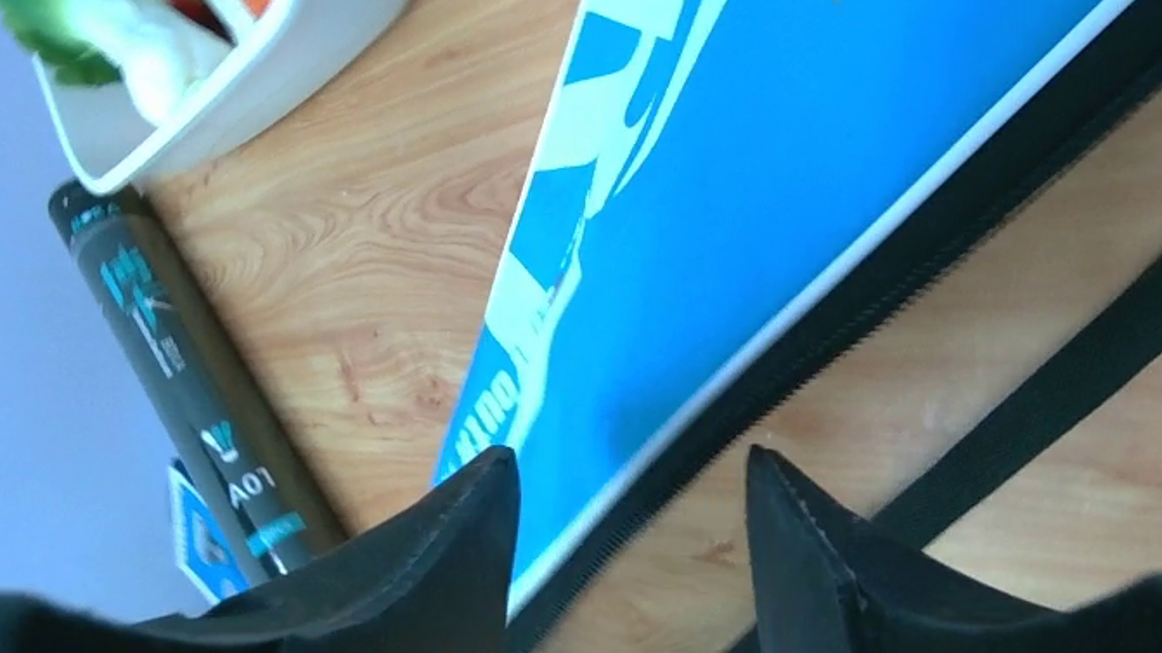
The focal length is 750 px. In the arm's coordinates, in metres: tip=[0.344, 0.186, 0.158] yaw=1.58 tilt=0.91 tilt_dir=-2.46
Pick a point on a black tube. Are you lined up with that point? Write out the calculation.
Black tube: pixel (274, 513)
Spot straight below the gripper: (875, 360)
Offset right in the picture ≈ -0.385 m
Offset up in the picture ≈ -0.141 m
Picture right, in the arm's axes = (cos(yaw), sin(yaw)) = (cos(1.58), sin(1.58)) = (-0.009, 1.000)
Picture up, in the arm's axes = (-sin(yaw), cos(yaw)) = (-1.000, -0.009)
Move = offset right × picture right + offset up × picture up = -0.385 × (-0.009, 1.000) + (-0.141) × (-1.000, -0.009) = (0.144, -0.384) m
Goal = tip + move = (0.344, 0.186) + (0.144, -0.384) = (0.488, -0.198) m
Length of the move = √(0.144² + (-0.384)²) = 0.410 m
Lined up (within 0.02 m)? 0.410 ≥ 0.02, so no
